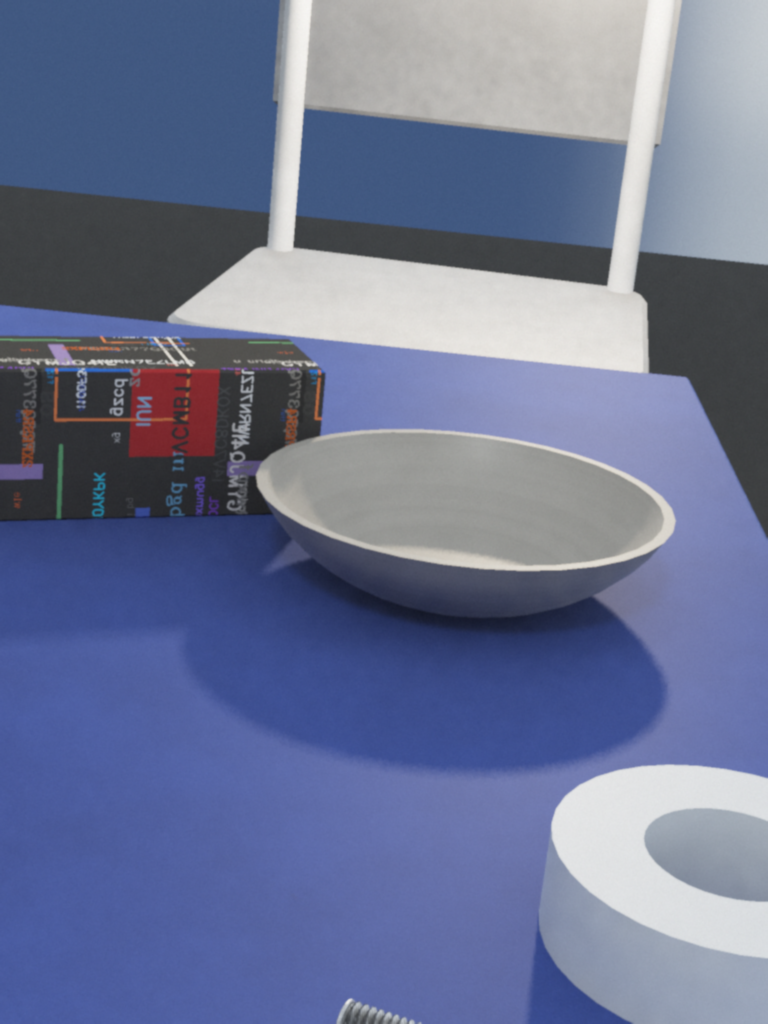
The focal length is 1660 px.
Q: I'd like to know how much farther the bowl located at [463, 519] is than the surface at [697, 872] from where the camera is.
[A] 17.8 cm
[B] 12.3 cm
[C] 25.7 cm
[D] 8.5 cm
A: A
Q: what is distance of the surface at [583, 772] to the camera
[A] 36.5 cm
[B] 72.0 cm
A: A
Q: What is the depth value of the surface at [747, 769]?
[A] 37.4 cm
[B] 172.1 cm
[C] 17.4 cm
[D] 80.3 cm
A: A
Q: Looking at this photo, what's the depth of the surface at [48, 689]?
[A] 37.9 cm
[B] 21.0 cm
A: A
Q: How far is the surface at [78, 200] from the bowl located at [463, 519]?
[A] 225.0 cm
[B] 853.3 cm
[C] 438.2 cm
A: C
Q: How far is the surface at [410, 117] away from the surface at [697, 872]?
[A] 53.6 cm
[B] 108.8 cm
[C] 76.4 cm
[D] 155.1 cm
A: D
